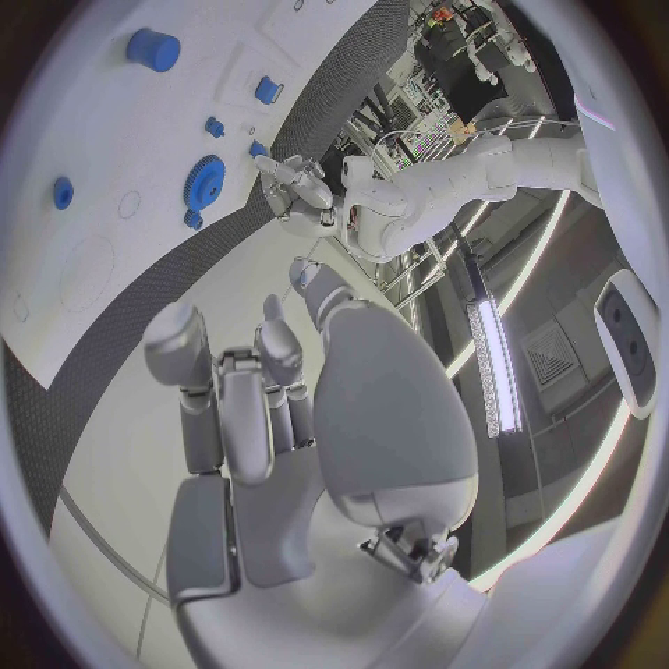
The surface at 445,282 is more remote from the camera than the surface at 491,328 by 167 centimetres.
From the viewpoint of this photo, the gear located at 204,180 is 17 centimetres away.
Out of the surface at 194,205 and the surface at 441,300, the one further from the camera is the surface at 441,300.
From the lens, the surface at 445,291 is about 211 centimetres away.
